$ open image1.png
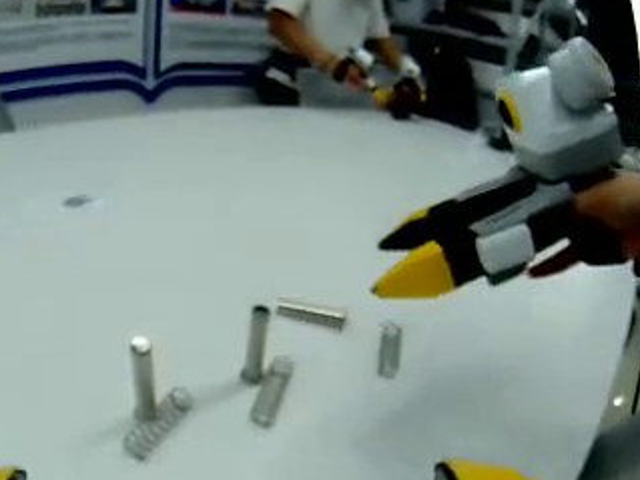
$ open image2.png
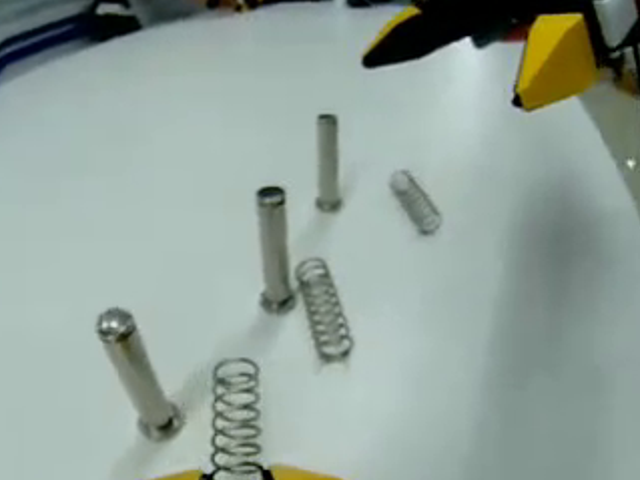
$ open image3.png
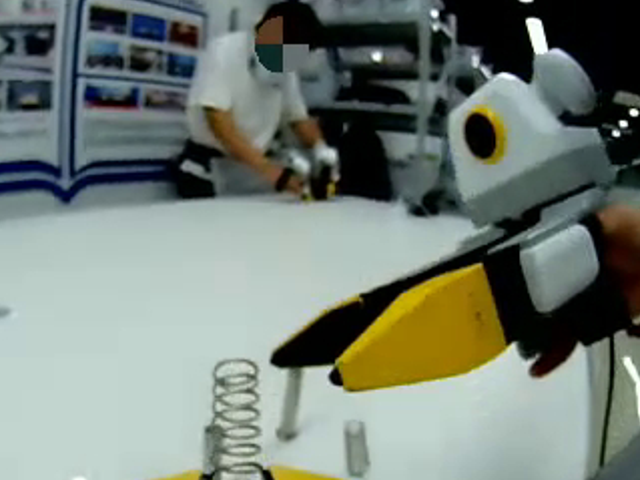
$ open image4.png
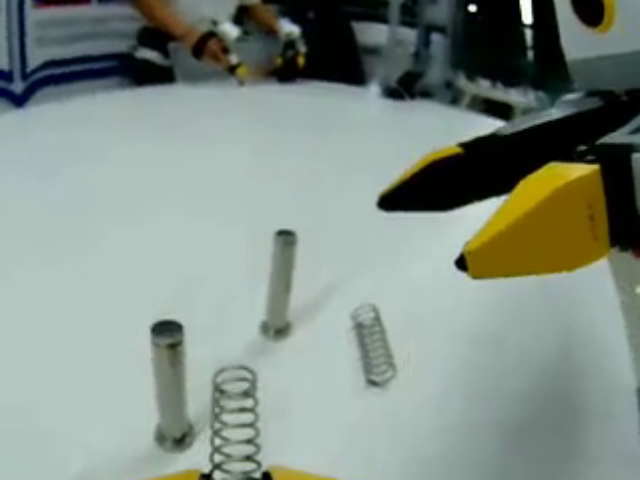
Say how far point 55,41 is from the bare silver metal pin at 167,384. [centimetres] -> 242.9 cm
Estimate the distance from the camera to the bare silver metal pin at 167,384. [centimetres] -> 13.4 cm
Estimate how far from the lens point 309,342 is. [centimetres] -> 22.6 cm
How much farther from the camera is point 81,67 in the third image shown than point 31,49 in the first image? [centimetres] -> 36.3 cm
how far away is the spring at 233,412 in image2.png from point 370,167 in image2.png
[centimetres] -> 21.2 cm
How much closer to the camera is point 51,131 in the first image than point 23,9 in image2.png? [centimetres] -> 80.1 cm
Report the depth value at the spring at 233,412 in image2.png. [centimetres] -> 14.9 cm
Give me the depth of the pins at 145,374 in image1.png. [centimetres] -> 21.3 cm
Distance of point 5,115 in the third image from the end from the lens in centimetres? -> 52.4 cm
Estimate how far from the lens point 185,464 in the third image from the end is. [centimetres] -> 13.0 cm
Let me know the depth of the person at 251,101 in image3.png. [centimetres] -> 158.2 cm
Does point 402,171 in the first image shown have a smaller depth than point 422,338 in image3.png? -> no
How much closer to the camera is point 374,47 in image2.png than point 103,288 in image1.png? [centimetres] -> 11.8 cm
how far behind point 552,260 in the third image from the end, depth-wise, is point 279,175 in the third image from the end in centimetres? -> 7.2 cm
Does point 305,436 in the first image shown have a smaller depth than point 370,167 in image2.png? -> yes
